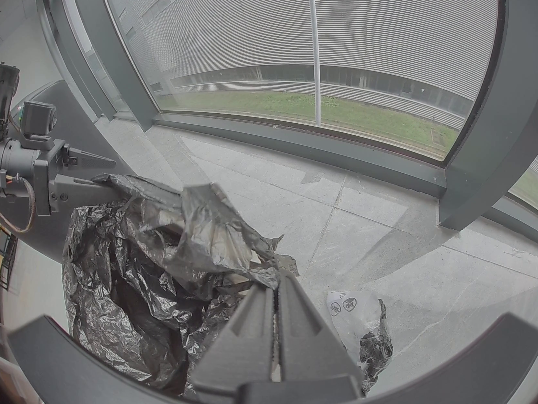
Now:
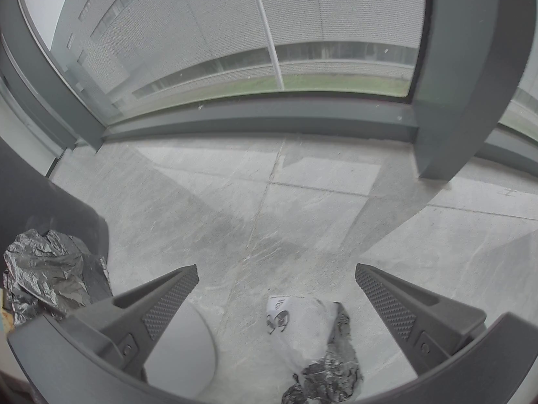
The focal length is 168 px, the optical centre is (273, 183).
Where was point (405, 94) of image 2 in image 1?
[442, 159]
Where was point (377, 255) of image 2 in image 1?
[404, 273]
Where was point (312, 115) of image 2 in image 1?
[373, 162]
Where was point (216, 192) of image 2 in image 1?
[289, 205]
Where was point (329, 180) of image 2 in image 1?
[378, 215]
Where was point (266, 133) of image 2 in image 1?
[331, 165]
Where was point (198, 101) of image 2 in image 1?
[271, 119]
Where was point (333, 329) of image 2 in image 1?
[382, 311]
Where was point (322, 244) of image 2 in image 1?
[369, 259]
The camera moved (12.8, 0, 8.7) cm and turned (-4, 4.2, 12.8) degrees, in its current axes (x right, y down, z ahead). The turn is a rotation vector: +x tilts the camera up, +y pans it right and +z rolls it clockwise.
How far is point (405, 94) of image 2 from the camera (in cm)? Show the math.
Same point in image 1: (442, 159)
Lens distortion: too large to triangulate
Depth by eye ~ 26.5 cm
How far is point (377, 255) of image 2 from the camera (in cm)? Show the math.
Same point in image 1: (404, 273)
Lens distortion: too large to triangulate
Depth by eye ~ 20.1 cm
